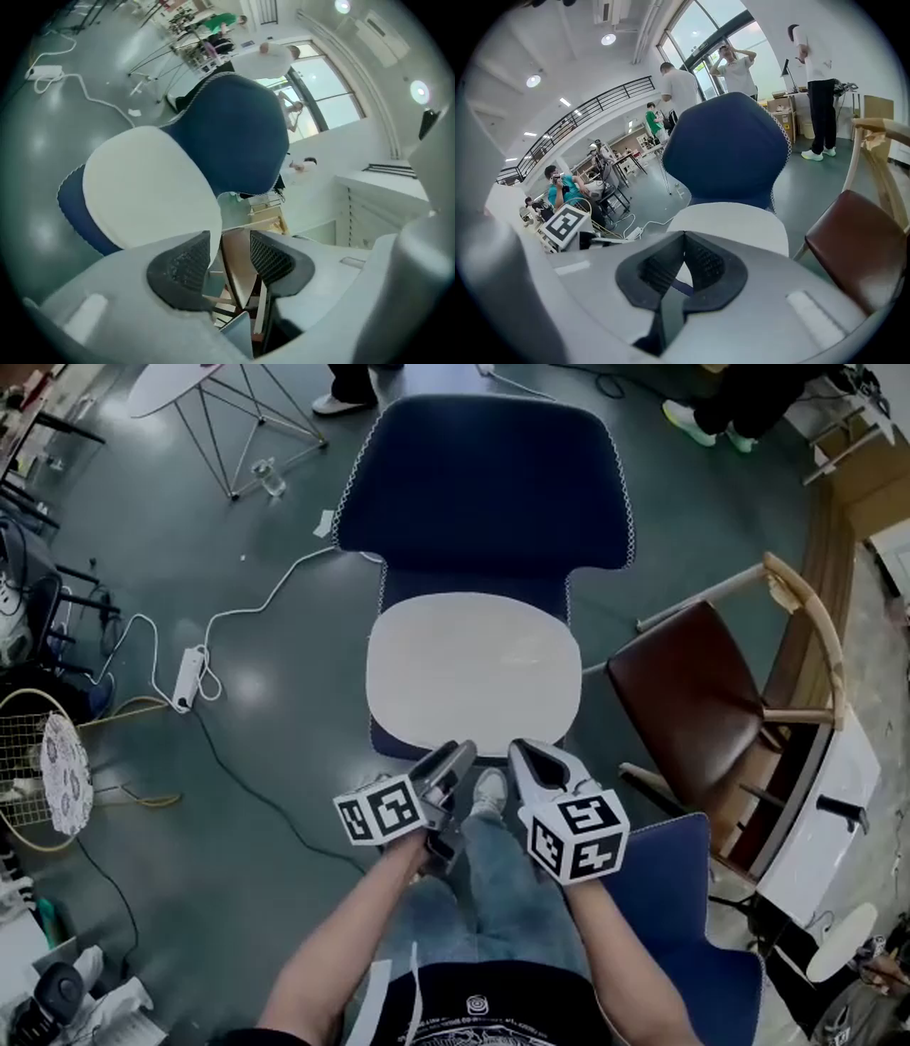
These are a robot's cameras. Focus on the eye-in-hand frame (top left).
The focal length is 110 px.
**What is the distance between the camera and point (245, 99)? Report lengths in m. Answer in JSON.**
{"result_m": 0.272}

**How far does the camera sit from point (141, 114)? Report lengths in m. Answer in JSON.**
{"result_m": 0.612}

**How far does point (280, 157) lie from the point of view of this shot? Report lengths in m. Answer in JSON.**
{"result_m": 0.412}

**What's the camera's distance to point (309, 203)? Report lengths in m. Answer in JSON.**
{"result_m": 2.378}

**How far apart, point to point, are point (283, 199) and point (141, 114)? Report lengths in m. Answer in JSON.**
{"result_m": 2.489}

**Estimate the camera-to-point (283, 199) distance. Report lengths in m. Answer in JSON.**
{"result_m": 2.051}

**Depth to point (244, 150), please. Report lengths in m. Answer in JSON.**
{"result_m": 0.370}

